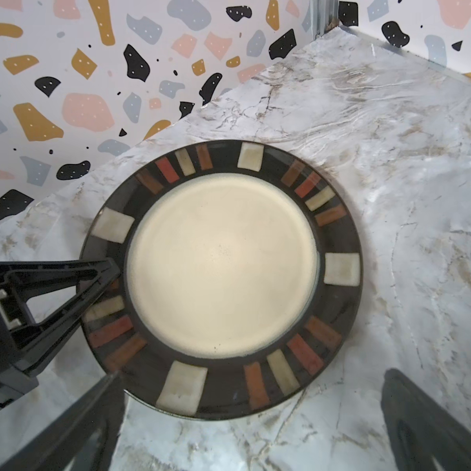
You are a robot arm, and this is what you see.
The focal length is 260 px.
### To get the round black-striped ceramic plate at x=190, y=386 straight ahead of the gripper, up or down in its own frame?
Down.

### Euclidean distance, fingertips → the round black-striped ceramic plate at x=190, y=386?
About 98 millimeters.

